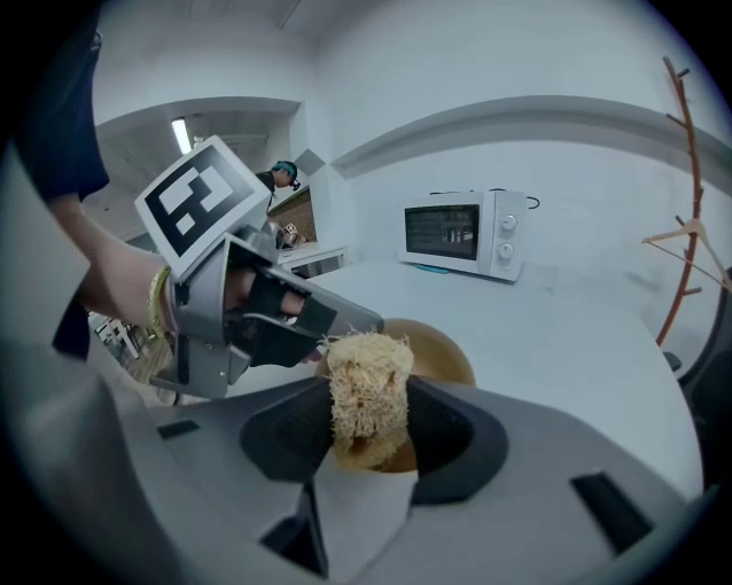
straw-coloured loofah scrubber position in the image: (368, 365)
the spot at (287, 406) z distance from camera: 60 mm
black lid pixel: Not in frame
